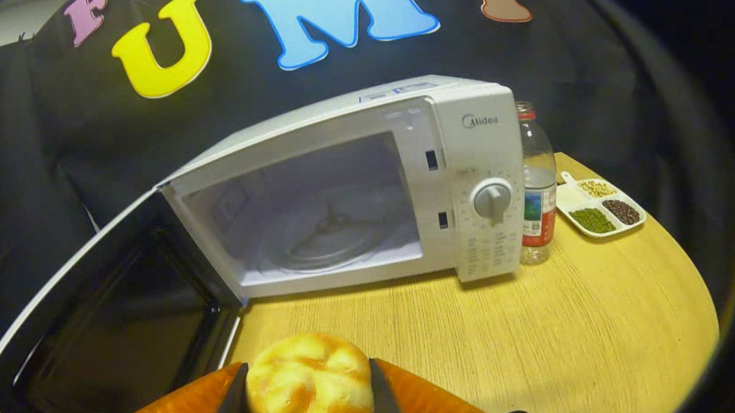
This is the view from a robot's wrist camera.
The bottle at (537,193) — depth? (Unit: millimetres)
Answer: 293 millimetres
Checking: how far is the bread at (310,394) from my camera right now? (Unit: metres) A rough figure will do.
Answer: 0.09 metres
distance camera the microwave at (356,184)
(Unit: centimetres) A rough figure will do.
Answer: 57 centimetres
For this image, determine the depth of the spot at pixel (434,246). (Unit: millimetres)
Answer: 325 millimetres
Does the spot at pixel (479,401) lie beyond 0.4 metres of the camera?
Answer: no
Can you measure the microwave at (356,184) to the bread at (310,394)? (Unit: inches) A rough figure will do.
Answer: 20 inches
